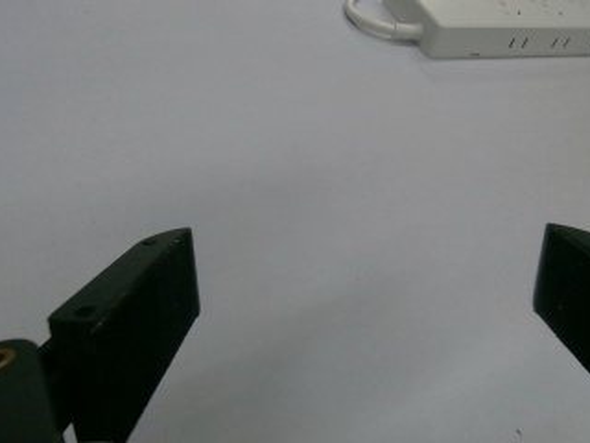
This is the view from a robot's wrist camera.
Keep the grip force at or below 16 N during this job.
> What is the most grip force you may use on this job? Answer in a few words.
16 N at most
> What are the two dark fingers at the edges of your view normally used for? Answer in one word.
Grasping
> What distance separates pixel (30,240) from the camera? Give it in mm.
Approximately 163mm.
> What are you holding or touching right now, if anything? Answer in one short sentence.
You aren't holding or touching anything.
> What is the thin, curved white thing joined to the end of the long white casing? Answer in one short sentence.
It is a cable.
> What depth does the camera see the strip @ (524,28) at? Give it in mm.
Approximately 285mm.
